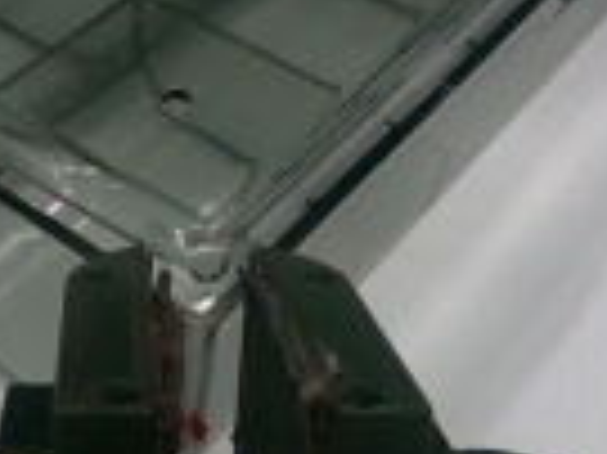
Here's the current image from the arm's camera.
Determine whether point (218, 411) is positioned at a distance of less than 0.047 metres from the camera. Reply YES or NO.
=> NO
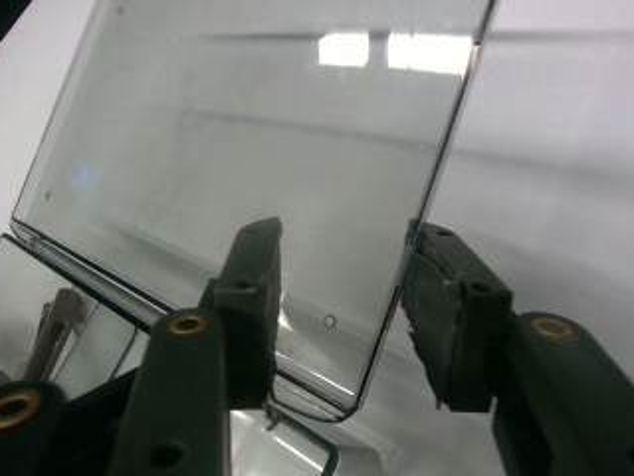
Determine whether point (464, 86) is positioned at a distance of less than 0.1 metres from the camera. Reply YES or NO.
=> NO
